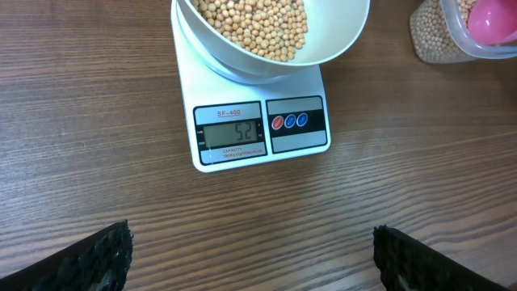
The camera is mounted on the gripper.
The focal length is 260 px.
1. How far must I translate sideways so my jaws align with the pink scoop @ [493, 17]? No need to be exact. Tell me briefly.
Approximately 31 centimetres to the right.
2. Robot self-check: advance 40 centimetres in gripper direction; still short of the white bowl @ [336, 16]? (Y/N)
N
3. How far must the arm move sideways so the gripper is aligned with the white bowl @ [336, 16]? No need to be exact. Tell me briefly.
Should be 7 centimetres to the right.
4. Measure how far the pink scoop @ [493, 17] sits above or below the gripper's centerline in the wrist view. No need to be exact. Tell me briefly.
7 centimetres up in the tool frame.
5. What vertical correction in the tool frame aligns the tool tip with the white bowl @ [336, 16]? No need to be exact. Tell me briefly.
Looks like 7 centimetres up.
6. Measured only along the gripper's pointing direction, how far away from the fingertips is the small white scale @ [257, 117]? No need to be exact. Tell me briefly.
18 centimetres or so.
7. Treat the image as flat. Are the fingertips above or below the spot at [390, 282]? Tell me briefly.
The fingertips appear above the spot at [390, 282] in the image.
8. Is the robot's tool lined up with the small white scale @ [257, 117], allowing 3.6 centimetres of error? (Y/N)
Y
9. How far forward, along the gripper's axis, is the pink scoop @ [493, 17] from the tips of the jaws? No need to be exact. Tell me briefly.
About 31 centimetres, forward only.
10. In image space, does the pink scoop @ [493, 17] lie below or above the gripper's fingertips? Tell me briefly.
The pink scoop @ [493, 17] appears above the gripper's fingertips in the photo.
